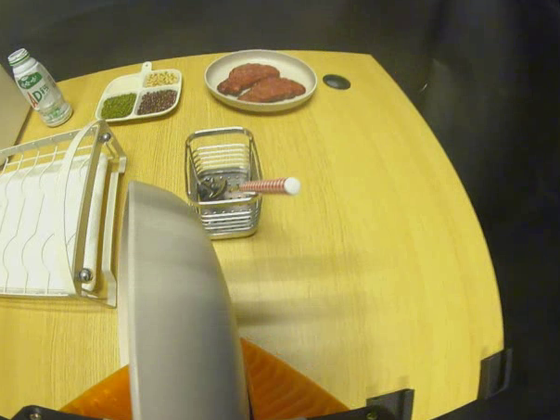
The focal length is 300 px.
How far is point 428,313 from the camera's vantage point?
31.3 centimetres

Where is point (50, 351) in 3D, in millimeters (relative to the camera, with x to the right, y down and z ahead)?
(-264, 197, 248)

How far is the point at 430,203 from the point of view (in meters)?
0.401

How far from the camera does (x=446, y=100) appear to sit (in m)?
0.743

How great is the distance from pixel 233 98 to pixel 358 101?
227 mm

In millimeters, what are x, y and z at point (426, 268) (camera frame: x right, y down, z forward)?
(189, 79, 346)

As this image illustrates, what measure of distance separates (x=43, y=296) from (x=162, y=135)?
322mm

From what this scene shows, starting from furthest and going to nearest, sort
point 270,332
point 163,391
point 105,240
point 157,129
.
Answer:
point 157,129 → point 105,240 → point 270,332 → point 163,391

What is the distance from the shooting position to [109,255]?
12.20 inches

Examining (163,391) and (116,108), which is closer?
(163,391)

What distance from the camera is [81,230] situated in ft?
0.827

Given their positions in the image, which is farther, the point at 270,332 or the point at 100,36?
the point at 100,36

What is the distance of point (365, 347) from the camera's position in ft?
0.949

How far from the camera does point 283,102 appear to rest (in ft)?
1.496

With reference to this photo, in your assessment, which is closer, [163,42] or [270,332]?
[270,332]

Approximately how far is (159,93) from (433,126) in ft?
2.592

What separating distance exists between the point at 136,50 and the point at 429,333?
83.4 cm

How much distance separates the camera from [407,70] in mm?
771

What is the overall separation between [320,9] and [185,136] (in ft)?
1.697

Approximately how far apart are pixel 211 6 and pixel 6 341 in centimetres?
81.9

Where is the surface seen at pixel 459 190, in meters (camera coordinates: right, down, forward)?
(0.287, -0.038, 0.419)

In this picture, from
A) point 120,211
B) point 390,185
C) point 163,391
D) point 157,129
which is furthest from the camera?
point 157,129

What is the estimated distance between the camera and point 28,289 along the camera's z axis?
278 millimetres
